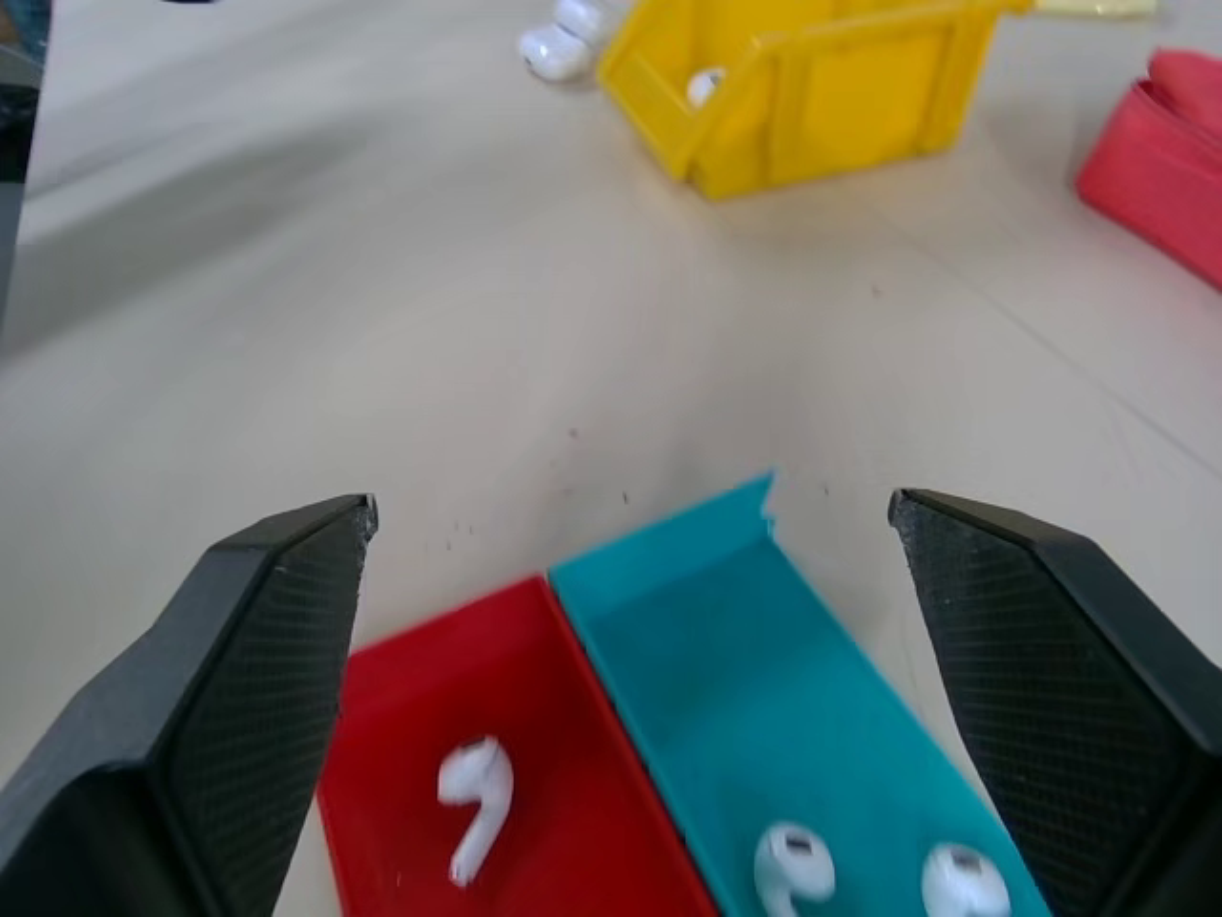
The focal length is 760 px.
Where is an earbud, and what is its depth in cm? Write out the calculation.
Position in the image: (478, 774)
Opposite edges: (475, 742), (475, 877)
Size in the image = 877 - 742 = 135 px
Real size ~ 3.2 cm
Depth = focal length * real size / size in the image = 760 * 3.2 / 135 = 18.0 cm
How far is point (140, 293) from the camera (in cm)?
35.4
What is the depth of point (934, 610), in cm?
9.4
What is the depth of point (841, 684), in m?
0.211
